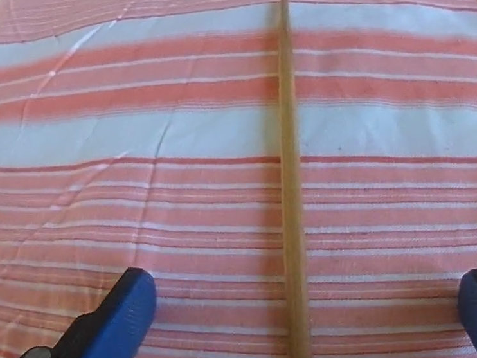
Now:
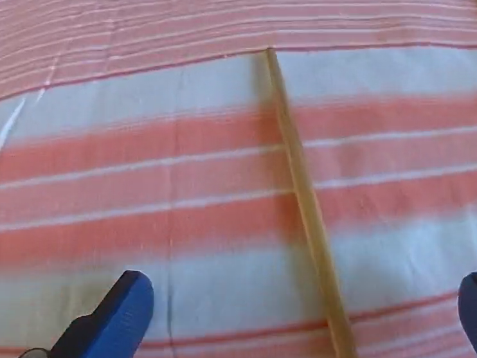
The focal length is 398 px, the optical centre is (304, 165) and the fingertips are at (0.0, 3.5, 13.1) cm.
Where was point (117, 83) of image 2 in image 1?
[170, 18]
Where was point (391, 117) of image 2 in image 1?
[372, 41]
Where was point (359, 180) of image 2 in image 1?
[335, 73]
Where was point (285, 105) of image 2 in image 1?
[286, 29]
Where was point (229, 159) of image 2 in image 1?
[238, 57]
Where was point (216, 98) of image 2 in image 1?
[238, 25]
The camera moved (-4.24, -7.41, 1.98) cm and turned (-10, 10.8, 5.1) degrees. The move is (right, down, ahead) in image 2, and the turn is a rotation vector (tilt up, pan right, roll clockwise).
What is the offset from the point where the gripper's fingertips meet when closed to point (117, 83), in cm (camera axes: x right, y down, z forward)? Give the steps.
Same point in image 1: (170, 18)
Lens distortion: too large to triangulate
Depth ≈ 14.9 cm
Right of the camera ≈ -7.7 cm
Down from the camera ≈ -3.4 cm
From the fingertips = (right, down, depth) − fingertips = (-7.7, -3.4, 14.9) − (0.0, 3.5, 13.1) = (-7.7, -6.9, 1.8) cm
Between the fingers? no
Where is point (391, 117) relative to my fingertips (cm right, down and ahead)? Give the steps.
Same point in image 1: (372, 41)
Lens distortion: small
Corrected for the turn = (372, 41) rotated by (10, -10.8, -5.1) degrees = (283, -41)
Disparity in y = -41 − 117 = -158 px
Pixels from centre = -41 − 165 = -206 px
Depth = (focal length × move down − pixels from centre × move ahead) ÷ disparity = (398 × (-7.41) − (-206) × 1.98) ÷ (-158) = (-2949.18 − (-407.88)) ÷ (-158) = -2541.3 ÷ (-158) = 16.1 cm
Right of the camera = (x − centre x) × depth ÷ focal length = (391 − 304) × 16.1 ÷ 398 = 3.5 cm
Down from the camera = (y − centre y) × depth ÷ focal length = (117 − 165) × 16.1 ÷ 398 = -1.9 cm
From the fingertips = (right, down, depth) − fingertips = (3.5, -1.9, 16.1) − (0.0, 3.5, 13.1) = (3.5, -5.4, 3.0) cm
Between the fingers? no
